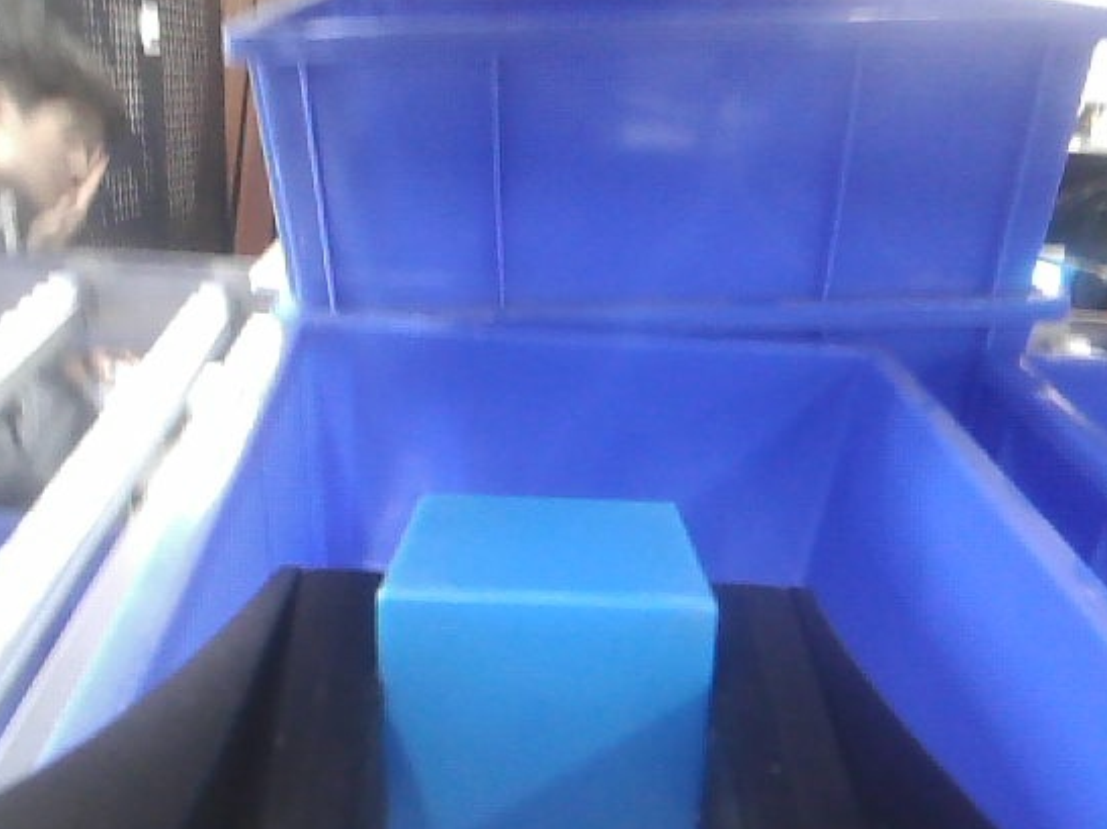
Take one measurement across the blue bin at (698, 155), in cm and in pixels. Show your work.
Actual span ~ 43.9 cm
Opposite edges: (270, 155), (1063, 155)
Span in pixels = 1063 - 270 = 793 px
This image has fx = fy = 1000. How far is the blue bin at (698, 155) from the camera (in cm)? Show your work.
Depth = focal length * actual span / span in pixels = 1000 * 43.9 / 793 = 55.4 cm
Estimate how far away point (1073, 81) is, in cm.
54.4
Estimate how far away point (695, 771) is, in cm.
10.7
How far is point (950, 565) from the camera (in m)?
0.470
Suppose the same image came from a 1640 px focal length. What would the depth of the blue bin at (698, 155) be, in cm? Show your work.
Depth = focal length * actual span / span in pixels = 1640 * 43.9 / 793 = 90.8 cm
